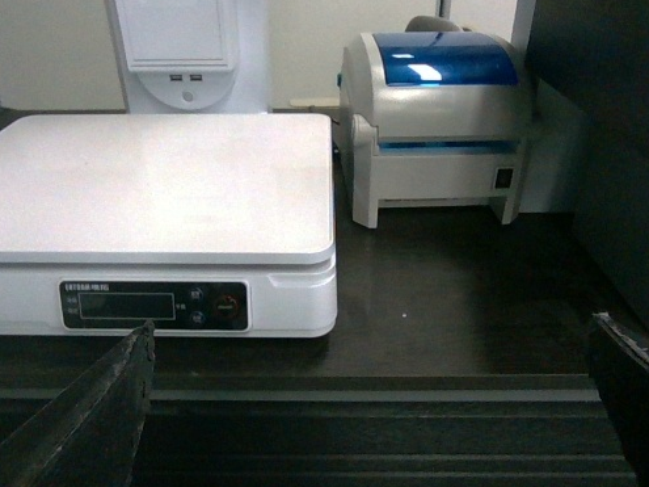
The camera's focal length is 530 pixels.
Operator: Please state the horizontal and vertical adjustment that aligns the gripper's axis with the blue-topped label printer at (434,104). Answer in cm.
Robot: 9.8 cm right, 8.6 cm down
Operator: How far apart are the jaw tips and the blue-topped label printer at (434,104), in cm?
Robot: 43.4 cm
